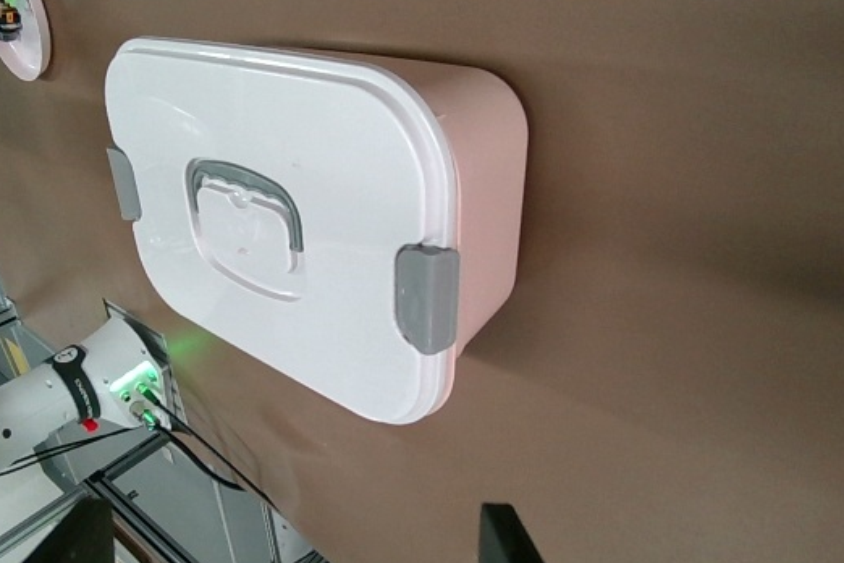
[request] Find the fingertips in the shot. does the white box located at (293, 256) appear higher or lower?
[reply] higher
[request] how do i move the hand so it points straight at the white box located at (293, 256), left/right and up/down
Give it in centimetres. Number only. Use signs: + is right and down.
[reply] -2.0, -5.2
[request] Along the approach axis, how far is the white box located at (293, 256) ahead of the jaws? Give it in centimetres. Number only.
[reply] 26.5
